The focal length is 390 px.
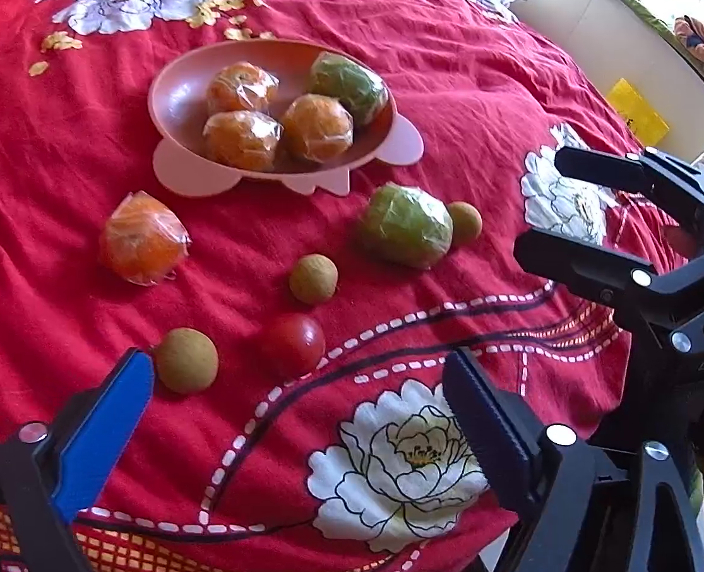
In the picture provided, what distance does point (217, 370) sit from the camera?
152 mm

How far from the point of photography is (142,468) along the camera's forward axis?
0.398 ft

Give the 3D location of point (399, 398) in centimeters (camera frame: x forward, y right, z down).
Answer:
(16.8, 2.2, 5.0)

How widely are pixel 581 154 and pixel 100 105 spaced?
0.942 ft

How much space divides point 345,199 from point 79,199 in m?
0.145

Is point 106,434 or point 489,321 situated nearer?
point 106,434

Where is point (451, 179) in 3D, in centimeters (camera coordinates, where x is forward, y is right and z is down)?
(24.1, 6.6, -6.7)

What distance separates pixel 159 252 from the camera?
0.146 meters

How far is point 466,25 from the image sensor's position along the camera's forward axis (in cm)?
37.4

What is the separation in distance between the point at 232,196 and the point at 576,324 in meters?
0.229

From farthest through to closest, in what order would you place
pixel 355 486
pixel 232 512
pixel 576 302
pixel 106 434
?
pixel 576 302, pixel 355 486, pixel 232 512, pixel 106 434

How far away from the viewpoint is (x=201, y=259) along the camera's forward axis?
0.568 ft

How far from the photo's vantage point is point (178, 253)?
157 mm

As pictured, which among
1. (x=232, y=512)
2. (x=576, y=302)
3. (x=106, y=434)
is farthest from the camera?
(x=576, y=302)

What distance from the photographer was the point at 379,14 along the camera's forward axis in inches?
12.75

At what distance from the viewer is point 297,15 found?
287 mm

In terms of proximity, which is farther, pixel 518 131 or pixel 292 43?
pixel 518 131

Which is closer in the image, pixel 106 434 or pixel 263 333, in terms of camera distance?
pixel 106 434

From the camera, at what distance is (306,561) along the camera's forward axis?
127 mm

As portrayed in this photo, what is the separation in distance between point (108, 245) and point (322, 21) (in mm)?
281

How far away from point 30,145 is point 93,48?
108mm

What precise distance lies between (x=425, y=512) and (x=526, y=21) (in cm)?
200.1

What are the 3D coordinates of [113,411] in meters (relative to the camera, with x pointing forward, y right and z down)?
(0.076, -0.055, 0.031)
